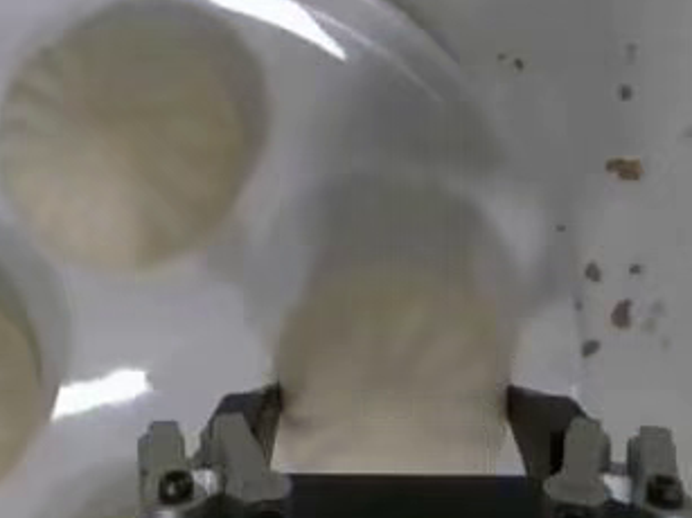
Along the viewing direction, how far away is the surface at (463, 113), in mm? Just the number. 292
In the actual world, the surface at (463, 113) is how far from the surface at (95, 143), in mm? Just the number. 139
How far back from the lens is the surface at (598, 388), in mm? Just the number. 319
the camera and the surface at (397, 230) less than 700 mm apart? yes
